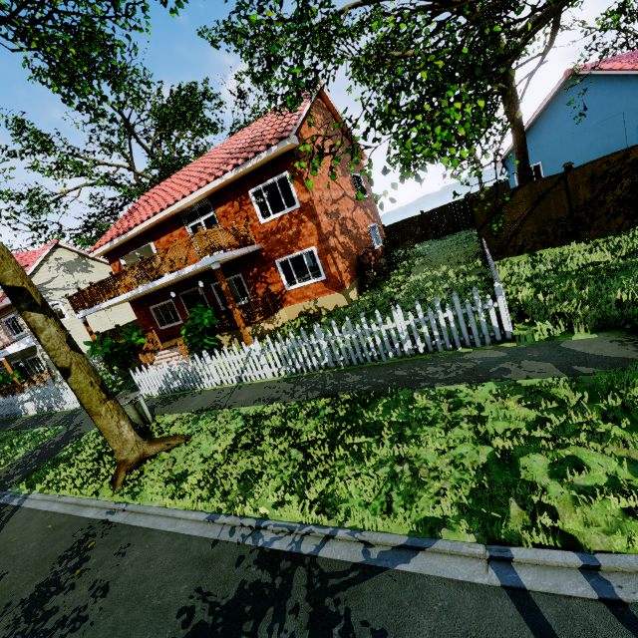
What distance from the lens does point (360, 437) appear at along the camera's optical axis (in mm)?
5117

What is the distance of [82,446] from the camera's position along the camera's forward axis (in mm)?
9258

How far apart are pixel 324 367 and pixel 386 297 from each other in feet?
16.4

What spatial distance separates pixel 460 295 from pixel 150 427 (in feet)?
31.8

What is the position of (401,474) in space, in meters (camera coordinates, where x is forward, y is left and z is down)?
(4.11, -1.06, 2.00)

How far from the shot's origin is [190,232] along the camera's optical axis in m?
15.2

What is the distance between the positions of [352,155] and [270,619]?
5.51m

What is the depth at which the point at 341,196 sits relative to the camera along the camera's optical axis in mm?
15445

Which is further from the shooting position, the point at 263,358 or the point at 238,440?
the point at 263,358

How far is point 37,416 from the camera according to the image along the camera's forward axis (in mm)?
15477

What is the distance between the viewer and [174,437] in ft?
23.4

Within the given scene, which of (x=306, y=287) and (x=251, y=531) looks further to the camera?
(x=306, y=287)

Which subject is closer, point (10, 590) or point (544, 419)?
point (544, 419)

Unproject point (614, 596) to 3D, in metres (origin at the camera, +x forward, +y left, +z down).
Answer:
(2.38, -2.21, 2.08)

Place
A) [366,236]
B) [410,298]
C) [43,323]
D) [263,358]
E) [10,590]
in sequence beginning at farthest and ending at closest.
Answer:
[366,236] → [410,298] → [263,358] → [43,323] → [10,590]

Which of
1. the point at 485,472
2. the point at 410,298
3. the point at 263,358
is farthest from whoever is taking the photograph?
the point at 410,298

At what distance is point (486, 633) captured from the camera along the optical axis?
7.97 ft

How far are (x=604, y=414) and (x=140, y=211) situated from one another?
19532 mm

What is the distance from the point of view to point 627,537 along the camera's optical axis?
2.59 meters

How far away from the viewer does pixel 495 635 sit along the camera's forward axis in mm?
2402

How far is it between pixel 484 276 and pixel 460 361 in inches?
228

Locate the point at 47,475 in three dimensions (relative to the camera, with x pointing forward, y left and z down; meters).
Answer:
(8.15, 6.94, 3.99)

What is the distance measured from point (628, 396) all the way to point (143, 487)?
25.4 feet
